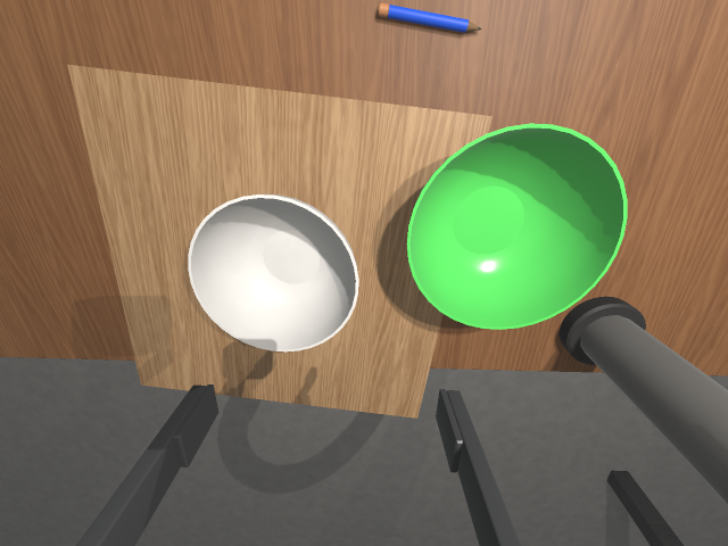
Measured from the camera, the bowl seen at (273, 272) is 378 millimetres away.
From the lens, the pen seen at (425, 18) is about 270 millimetres away.
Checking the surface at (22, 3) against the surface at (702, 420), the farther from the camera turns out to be the surface at (22, 3).
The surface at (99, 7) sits 285 millimetres from the camera.
